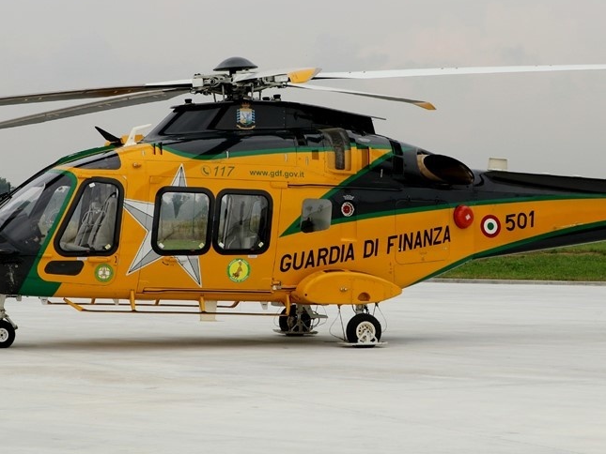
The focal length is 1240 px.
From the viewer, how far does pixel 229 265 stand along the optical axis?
53.4 feet

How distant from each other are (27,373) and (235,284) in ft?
12.9

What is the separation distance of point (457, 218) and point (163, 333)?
15.5 feet

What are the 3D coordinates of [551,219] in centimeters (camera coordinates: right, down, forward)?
(362, -10, 1806)

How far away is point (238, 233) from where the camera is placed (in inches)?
643

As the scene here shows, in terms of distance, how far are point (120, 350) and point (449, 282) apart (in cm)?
1794

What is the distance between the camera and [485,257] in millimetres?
17826

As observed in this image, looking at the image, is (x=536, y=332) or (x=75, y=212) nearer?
(x=75, y=212)

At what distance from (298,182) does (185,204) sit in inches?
62.0

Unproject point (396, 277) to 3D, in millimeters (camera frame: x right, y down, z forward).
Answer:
(1289, 696, 17193)

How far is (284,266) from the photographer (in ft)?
54.4

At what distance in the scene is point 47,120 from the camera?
16.6m

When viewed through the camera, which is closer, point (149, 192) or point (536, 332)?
point (149, 192)

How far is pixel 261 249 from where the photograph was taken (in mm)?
16423

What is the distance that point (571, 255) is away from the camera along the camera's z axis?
1723 inches

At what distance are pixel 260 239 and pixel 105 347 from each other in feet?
8.12

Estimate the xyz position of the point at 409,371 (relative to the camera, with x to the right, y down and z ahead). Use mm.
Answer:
(1163, 1591, 13609)

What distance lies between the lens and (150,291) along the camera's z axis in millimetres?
15980

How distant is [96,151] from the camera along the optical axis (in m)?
16.2

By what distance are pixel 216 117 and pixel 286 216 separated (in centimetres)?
161
